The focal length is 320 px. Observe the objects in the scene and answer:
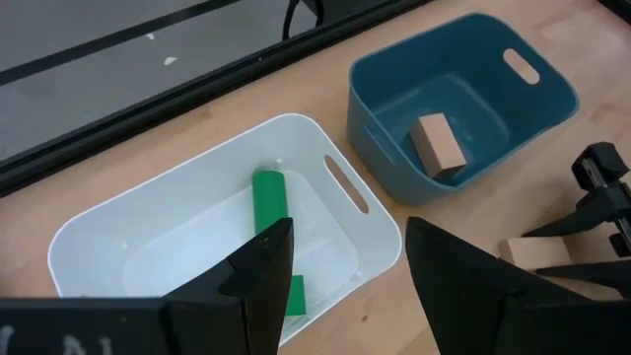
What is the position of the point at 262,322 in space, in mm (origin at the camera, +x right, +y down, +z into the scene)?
(-12, 31, 70)

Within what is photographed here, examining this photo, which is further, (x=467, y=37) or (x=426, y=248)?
(x=467, y=37)

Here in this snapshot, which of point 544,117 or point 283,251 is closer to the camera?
point 283,251

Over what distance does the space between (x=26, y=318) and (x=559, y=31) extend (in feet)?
2.09

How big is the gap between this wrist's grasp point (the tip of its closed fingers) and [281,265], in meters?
0.03

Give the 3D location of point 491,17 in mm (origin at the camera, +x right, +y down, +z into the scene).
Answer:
(184, -174, 336)

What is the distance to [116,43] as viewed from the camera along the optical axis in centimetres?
147.4

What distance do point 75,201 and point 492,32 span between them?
0.45m

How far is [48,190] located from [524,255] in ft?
1.47

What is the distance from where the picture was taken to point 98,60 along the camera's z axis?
1.42m

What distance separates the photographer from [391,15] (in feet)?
1.42

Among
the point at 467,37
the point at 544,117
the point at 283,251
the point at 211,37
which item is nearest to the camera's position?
the point at 283,251

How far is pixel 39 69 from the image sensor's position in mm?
1361

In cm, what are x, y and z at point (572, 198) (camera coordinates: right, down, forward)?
(28.2, 2.0, 35.0)

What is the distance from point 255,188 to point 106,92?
141.9 cm

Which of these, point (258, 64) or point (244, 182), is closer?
point (244, 182)

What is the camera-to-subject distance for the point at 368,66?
0.30 m

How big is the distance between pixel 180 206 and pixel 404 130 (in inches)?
9.56

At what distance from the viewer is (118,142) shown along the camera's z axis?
12.20 inches

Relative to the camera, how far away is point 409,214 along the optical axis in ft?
1.04

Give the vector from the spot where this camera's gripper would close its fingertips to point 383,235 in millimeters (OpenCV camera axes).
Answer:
(39, 22, 134)

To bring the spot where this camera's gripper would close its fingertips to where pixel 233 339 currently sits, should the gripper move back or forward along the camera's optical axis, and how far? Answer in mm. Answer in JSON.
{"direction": "back", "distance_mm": 56}

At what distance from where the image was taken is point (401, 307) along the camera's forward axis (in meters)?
0.28

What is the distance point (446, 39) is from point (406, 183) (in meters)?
0.18

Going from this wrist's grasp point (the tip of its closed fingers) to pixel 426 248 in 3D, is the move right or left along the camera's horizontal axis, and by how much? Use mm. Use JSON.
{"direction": "right", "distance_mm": 20}

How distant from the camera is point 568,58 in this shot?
0.45 metres

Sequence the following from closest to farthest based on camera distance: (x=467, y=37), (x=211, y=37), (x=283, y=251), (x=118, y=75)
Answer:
(x=283, y=251) < (x=467, y=37) < (x=118, y=75) < (x=211, y=37)
